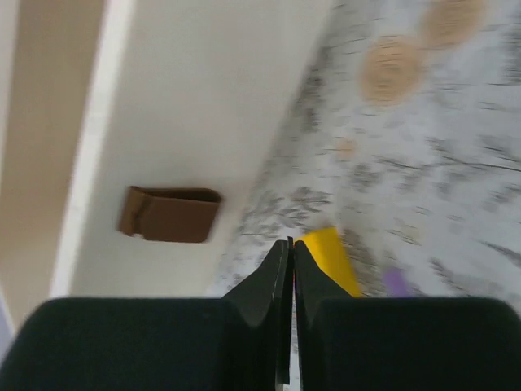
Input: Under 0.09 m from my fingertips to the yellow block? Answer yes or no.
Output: yes
